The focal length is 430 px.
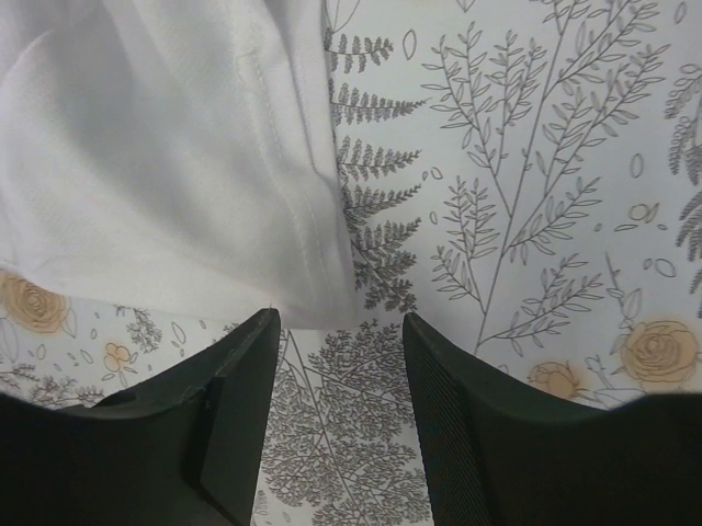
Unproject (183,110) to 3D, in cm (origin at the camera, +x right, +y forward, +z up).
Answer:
(-6.2, 16.7, 6.1)

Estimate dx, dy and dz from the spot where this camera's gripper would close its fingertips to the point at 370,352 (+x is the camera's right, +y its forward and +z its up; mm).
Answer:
(13, 38, -19)

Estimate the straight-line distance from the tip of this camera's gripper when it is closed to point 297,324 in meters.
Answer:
0.044

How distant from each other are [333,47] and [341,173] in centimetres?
4.5

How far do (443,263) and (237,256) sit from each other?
84mm

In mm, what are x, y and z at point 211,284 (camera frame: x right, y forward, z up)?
(-57, 188, -8)

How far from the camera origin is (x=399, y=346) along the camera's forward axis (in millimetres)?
184

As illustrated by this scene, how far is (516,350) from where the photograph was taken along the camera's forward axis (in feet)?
0.573

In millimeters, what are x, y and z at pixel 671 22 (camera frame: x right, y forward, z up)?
(104, 134, 77)

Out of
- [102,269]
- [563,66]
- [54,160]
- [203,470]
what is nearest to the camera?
[203,470]

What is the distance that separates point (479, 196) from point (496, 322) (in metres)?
0.051

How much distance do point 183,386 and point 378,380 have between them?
4.82 inches

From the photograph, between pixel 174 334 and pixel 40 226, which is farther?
pixel 174 334

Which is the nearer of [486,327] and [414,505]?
[486,327]

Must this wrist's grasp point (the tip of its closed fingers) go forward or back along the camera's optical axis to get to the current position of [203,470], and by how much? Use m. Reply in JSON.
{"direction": "back", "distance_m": 0.078}

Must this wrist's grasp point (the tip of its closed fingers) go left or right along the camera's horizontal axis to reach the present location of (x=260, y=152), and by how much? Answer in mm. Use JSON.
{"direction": "left", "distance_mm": 31}

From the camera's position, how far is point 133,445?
0.048 metres

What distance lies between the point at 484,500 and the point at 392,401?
12.8cm

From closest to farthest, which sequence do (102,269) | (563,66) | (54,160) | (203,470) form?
(203,470) < (563,66) < (54,160) < (102,269)

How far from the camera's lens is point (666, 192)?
0.485 ft

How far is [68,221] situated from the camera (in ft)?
0.581

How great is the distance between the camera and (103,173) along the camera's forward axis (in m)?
0.168

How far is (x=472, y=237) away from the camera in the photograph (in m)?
0.165

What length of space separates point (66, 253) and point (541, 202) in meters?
0.196

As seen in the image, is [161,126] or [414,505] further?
[414,505]

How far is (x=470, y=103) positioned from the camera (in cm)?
15.2

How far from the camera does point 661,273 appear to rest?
0.156m
